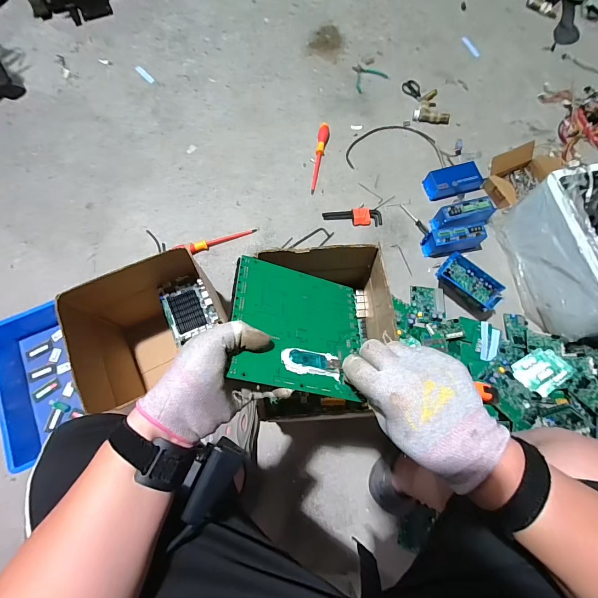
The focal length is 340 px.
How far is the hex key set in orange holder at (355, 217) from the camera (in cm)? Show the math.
Edge pixels: (321, 216), (382, 216)
Actual size across the view ~ 17.7 cm
Apparent size = 382 - 321 = 61 px
Distance = focal length * actual size / apparent size = 340 * 17.7 / 61 = 98.7 cm
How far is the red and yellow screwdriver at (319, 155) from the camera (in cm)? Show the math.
Edge pixels: (325, 122), (312, 194)
Actual size across the view ~ 23.3 cm
Apparent size = sqrt((325 - 312)**2 + (194 - 122)**2) = 73 px
Distance = focal length * actual size / apparent size = 340 * 23.3 / 73 = 108.5 cm
